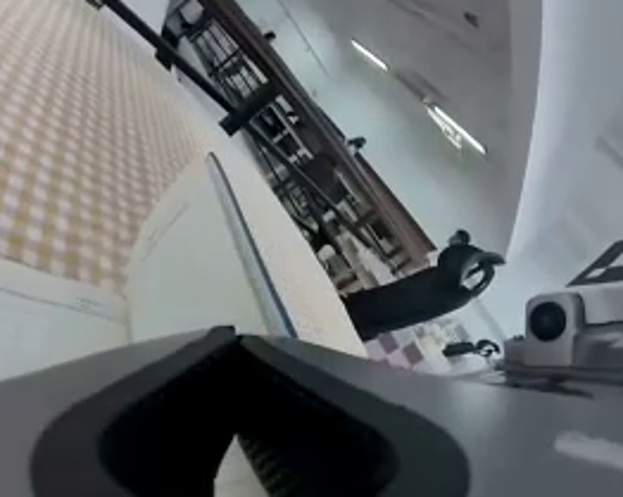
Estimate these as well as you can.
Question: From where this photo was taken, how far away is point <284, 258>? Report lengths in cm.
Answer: approximately 66.2 centimeters

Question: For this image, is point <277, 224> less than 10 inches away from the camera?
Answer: no

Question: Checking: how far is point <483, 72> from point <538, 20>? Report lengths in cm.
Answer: approximately 444.8 centimeters

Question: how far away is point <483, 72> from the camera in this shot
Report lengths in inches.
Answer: approximately 209.7 inches

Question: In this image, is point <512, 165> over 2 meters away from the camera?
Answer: yes

